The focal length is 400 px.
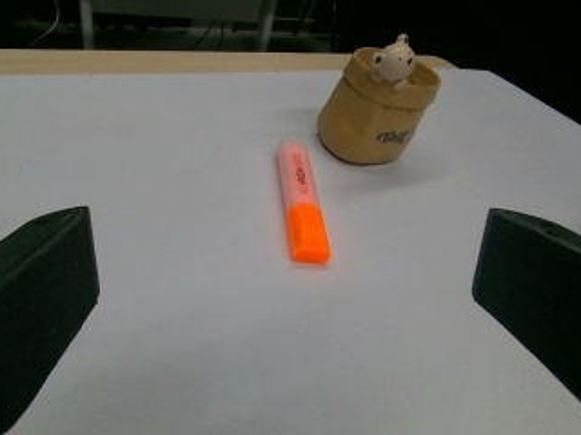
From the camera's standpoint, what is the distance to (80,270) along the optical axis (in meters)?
0.078

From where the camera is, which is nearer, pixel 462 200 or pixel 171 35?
pixel 462 200

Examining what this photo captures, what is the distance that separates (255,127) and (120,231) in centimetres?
16.8

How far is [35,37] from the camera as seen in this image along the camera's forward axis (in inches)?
55.33

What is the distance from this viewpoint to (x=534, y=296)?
8.3 centimetres

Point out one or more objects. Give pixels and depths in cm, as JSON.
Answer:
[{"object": "orange highlighter", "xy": [302, 212], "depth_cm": 26.5}, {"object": "figurine", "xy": [394, 60], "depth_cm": 28.5}, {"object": "small tan pouch-shaped holder", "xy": [378, 113], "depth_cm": 31.7}]

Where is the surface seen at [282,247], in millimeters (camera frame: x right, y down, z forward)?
(-6, 20, 258)

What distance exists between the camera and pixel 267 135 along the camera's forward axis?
35.2 cm

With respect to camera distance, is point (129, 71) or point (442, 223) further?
point (129, 71)

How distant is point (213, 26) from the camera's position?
79.72 inches

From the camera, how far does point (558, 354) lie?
0.079m

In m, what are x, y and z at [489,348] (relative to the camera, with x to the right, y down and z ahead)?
(0.118, 0.078, 0.243)

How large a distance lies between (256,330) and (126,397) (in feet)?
0.234

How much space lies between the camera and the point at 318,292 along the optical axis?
239 millimetres

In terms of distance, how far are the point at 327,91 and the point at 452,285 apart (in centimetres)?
26.4

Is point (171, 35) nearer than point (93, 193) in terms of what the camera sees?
No

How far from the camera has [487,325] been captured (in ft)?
0.840

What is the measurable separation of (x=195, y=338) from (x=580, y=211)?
1.252 feet
